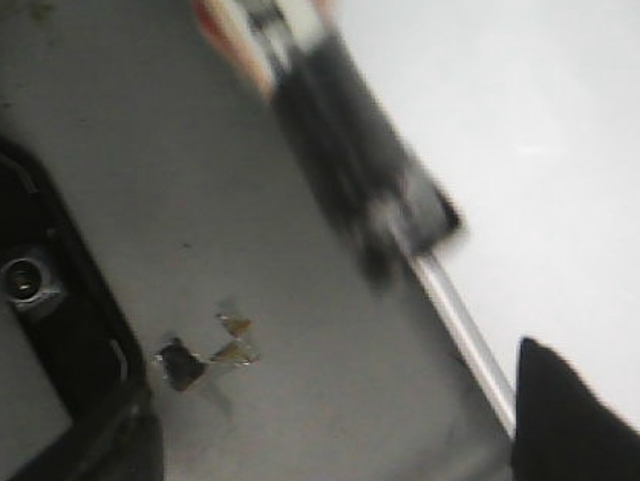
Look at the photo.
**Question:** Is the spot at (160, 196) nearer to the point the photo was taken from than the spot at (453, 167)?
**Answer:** no

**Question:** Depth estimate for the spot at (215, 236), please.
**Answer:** around 1067 mm

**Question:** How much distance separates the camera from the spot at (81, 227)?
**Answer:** around 1033 mm

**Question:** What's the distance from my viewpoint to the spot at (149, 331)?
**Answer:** around 1043 mm

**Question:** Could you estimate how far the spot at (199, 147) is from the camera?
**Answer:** around 1070 mm

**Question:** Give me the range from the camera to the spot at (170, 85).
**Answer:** around 1067 mm

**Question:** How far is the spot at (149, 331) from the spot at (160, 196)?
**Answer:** around 187 mm

